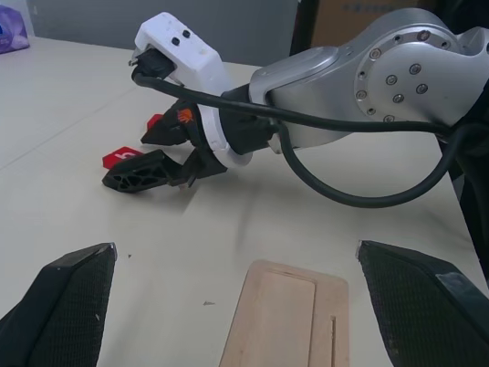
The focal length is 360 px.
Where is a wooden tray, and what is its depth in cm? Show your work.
Pixel: (285, 360)
Endpoints: (224, 349), (348, 349)
Apparent size = 348 − 224 = 124 px
Real size ≈ 6.3 cm
Depth = focal length × real size ÷ apparent size = 360 × 6.3 ÷ 124 = 18.3 cm
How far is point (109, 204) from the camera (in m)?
0.28
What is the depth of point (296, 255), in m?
0.25
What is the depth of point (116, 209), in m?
0.28
